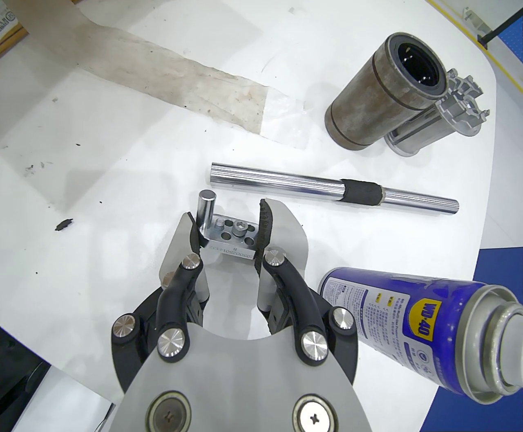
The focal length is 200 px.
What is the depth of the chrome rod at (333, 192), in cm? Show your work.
Actual span ≈ 1.6 cm
Opposite edges: (333, 200), (335, 179)
Span in the image = sqrt((335 - 333)^2 + (200 - 179)^2) = 21 px
Depth = focal length * actual span / span in the image = 200 * 1.6 / 21 = 15.2 cm
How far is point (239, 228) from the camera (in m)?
0.11
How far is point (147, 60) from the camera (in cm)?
15.4
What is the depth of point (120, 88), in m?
0.14
